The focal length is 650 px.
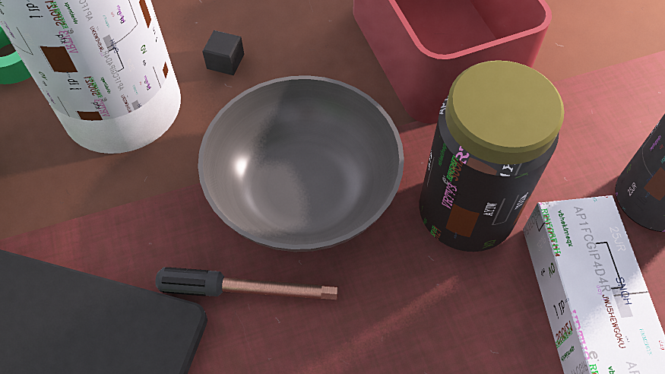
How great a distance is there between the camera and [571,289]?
14.68 inches

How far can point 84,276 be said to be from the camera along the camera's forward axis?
406 millimetres

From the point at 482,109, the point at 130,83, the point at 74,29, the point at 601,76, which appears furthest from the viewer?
the point at 601,76

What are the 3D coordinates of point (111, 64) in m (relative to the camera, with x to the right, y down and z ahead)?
(-0.134, -0.074, 0.396)

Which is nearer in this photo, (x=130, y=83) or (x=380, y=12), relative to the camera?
(x=130, y=83)

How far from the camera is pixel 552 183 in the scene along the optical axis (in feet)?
1.482

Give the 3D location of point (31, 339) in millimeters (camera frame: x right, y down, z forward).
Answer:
(-177, 90, 386)

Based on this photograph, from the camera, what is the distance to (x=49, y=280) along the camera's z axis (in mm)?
405

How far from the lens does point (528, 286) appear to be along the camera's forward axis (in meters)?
0.414

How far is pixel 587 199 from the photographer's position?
0.402m

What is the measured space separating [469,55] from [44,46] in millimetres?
257

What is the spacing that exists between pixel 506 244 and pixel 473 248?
2.8 cm

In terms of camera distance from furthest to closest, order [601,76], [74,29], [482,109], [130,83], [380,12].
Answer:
1. [601,76]
2. [380,12]
3. [130,83]
4. [74,29]
5. [482,109]

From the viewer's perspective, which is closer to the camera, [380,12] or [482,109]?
[482,109]

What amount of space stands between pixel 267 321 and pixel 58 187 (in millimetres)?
178

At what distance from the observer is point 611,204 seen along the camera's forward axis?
0.400m

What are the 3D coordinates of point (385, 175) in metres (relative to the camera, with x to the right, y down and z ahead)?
(0.035, -0.008, 0.429)

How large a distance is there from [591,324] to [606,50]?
0.818 ft

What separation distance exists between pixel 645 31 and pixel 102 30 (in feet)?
1.355

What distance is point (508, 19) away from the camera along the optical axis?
487 millimetres

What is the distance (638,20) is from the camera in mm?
531
